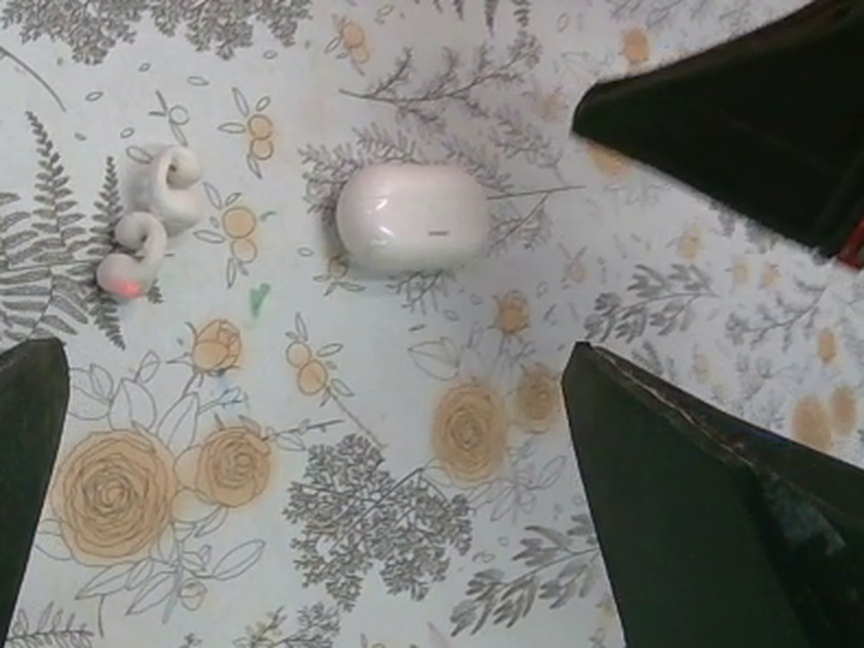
required lateral move for the small white earbud at 125,274 ... left
the small white earbud at 125,274 offset from the gripper tips along pointing direction ... 3.2 inches
